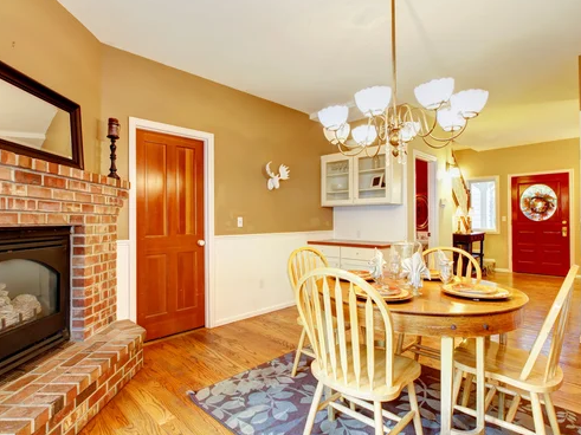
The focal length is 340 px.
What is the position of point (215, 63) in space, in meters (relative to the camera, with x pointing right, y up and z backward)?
(-0.69, 1.41, -3.13)

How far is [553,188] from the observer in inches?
254

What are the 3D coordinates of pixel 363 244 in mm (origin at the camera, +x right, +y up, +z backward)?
(872, -321, -4165)

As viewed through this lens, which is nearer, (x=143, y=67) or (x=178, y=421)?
(x=178, y=421)

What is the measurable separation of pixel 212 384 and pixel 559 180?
6962 millimetres

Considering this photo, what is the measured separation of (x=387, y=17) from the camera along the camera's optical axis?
98.0 inches

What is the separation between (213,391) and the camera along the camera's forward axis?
7.21 feet

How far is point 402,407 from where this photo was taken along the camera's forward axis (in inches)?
80.3

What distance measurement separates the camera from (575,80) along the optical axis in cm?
364

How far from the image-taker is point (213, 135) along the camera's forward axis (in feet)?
11.6

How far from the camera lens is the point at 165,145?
3.21 m

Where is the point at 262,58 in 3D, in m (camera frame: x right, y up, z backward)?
(-0.26, 1.41, -3.05)

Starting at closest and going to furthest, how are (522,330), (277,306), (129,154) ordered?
(129,154) < (522,330) < (277,306)

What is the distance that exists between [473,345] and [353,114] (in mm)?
3368

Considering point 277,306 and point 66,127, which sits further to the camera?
point 277,306

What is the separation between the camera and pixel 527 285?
222 inches

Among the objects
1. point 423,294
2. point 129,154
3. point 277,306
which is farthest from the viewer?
point 277,306

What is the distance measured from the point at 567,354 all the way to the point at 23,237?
3.99 metres

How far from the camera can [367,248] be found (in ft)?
13.3

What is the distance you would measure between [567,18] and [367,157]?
226cm

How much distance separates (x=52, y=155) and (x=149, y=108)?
45.4 inches

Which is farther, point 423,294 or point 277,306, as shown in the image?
point 277,306

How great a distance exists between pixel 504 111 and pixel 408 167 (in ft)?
5.18
